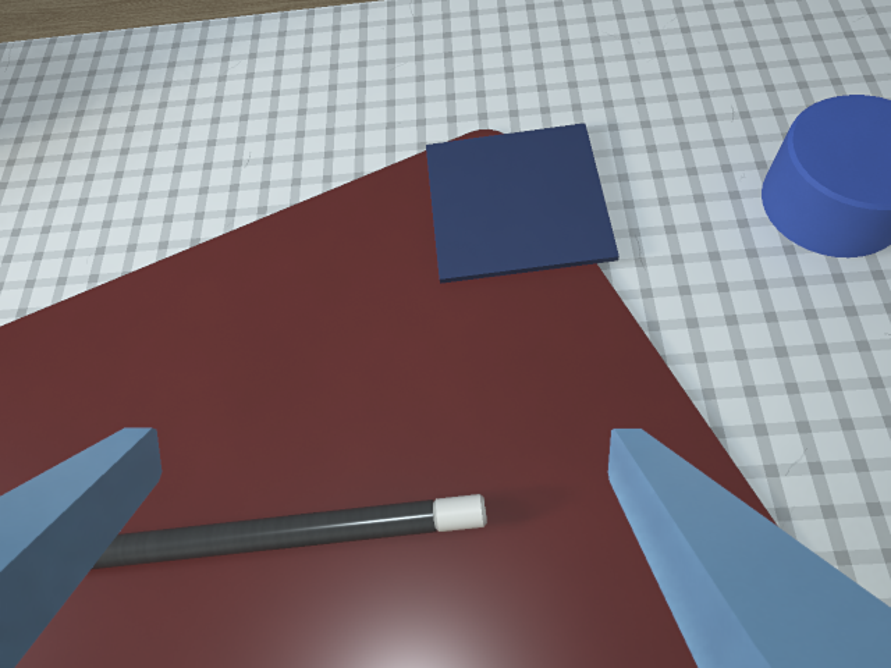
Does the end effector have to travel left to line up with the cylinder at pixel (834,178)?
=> no
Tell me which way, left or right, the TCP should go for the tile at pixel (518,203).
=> Hmm, right.
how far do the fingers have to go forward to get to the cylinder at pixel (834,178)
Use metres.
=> Something like 0.085 metres.
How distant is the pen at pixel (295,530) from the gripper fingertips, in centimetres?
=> 6.9 centimetres, roughly.
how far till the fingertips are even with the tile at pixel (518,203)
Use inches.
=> Estimated 4.7 inches.
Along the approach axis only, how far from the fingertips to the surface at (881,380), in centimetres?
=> Looks like 6.7 centimetres.
